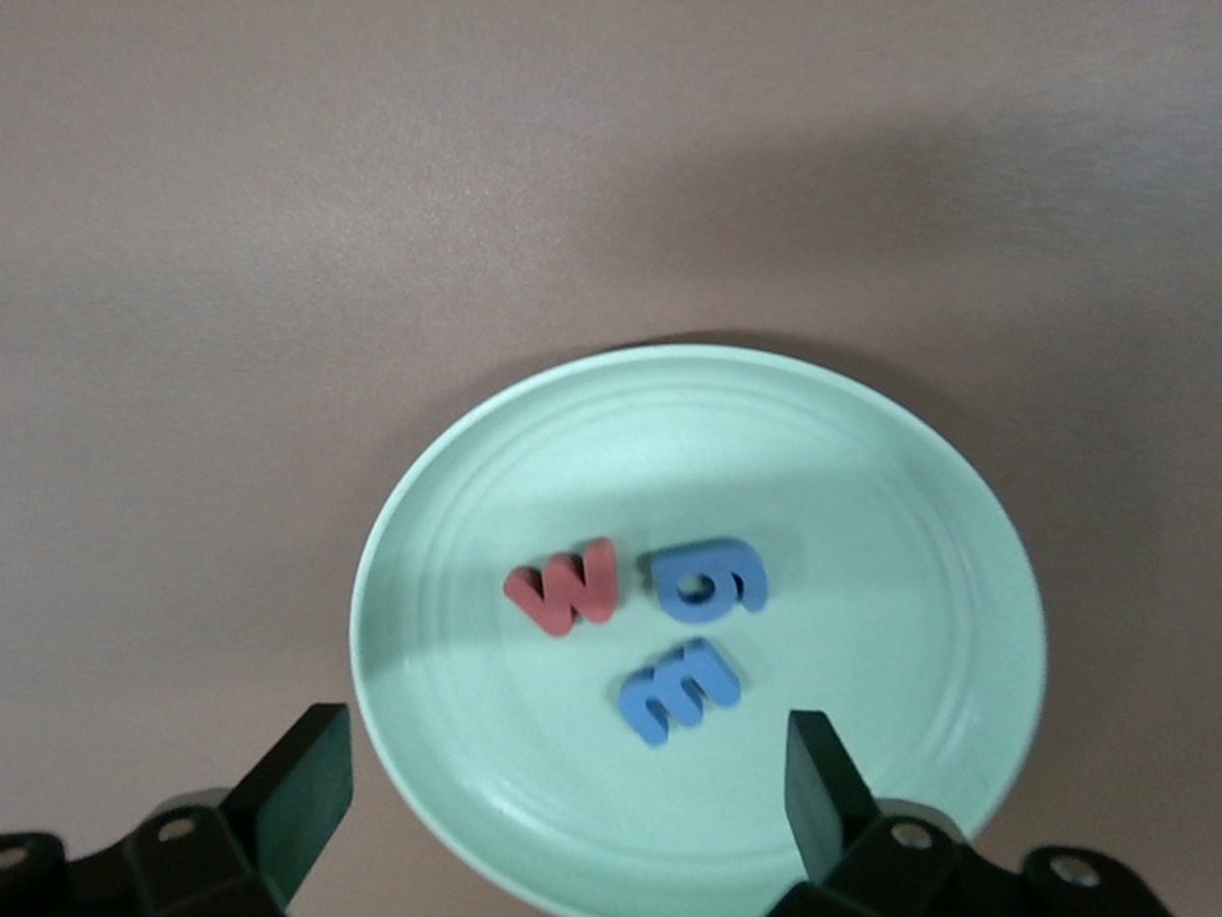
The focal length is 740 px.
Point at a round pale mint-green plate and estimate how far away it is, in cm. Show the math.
Location: (902, 625)
Endpoints: (352, 631), (1041, 631)
Span in pixels = 1041 - 352 = 689 px
Real span ≈ 19.5 cm
Distance from the camera = focal length · real span / span in pixels = 740 · 19.5 / 689 = 20.9 cm
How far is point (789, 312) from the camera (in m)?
0.204
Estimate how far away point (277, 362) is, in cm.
22.3
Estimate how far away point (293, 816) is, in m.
0.123
